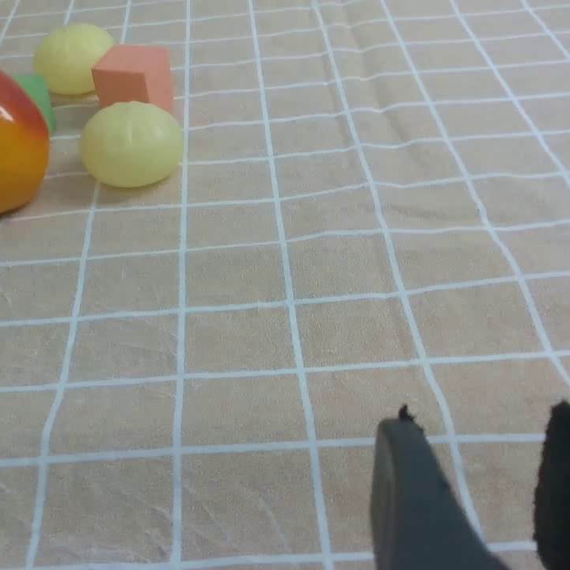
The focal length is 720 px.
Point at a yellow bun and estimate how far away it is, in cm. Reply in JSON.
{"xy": [131, 137], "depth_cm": 37.6}
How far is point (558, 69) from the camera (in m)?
0.43
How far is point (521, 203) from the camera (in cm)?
34.4
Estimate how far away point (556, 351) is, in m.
0.28
